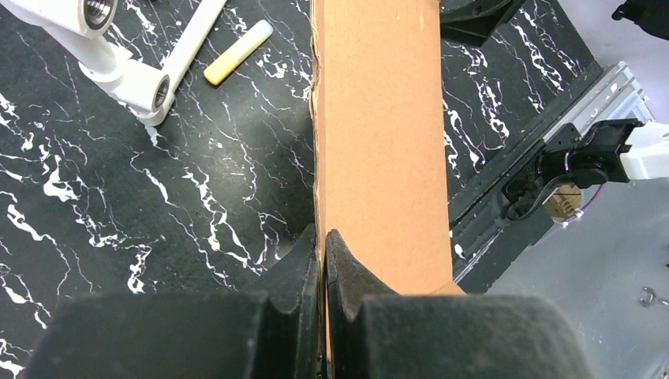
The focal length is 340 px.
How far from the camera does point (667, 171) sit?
1.390 feet

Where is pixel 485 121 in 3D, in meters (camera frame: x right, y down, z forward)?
(0.268, -0.121, 0.579)

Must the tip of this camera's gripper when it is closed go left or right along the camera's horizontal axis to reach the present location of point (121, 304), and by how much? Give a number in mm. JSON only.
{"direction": "left", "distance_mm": 18}

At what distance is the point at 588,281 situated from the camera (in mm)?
619

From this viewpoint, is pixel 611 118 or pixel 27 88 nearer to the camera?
pixel 27 88

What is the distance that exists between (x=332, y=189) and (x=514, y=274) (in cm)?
53.1

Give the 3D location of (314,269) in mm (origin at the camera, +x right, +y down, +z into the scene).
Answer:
(-4, 21, 96)

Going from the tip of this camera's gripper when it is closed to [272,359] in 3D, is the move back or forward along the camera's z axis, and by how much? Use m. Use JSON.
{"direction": "back", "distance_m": 0.106}

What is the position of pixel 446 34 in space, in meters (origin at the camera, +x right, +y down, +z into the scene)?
(0.132, -0.176, 0.377)

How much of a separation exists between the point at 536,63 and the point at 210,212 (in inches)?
24.41

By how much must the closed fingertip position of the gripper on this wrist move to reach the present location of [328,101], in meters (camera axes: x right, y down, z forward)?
(0.003, -0.064, 0.024)

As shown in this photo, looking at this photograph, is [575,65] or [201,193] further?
[575,65]

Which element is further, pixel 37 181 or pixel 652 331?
pixel 652 331

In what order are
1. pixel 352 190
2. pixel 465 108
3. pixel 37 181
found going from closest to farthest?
pixel 352 190, pixel 37 181, pixel 465 108

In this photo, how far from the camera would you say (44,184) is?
15.93 inches

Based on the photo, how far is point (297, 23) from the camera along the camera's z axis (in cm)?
50.1

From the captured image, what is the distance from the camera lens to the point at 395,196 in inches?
8.31

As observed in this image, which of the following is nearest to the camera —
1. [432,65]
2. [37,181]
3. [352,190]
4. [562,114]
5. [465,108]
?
[352,190]

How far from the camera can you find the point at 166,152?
1.454ft

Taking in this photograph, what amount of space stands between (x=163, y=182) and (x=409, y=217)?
1.132 ft

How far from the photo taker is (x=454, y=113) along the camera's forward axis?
56.4 cm

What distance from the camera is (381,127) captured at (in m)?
0.204

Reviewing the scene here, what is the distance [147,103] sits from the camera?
298 millimetres

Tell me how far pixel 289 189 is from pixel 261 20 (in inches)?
9.44

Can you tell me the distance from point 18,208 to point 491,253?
0.664 meters

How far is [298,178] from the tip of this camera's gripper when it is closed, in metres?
0.342

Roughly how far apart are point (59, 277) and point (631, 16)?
0.660 m
